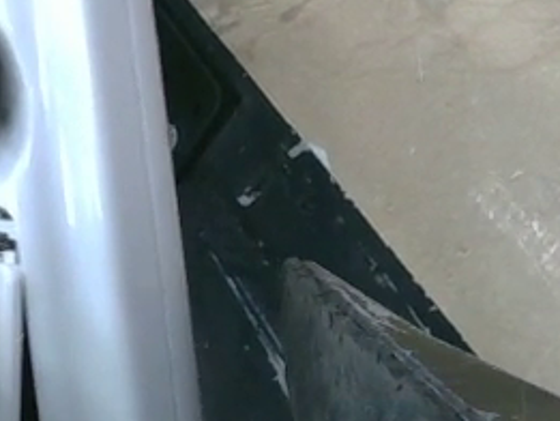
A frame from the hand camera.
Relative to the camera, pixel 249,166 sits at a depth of 0.372 meters.
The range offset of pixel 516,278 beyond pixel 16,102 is 0.169 meters.
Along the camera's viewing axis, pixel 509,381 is 0.103 meters out.
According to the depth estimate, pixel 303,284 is 0.136 meters from the camera.
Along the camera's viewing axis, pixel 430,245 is 0.310 meters out.
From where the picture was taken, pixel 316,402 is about 0.126 meters away.
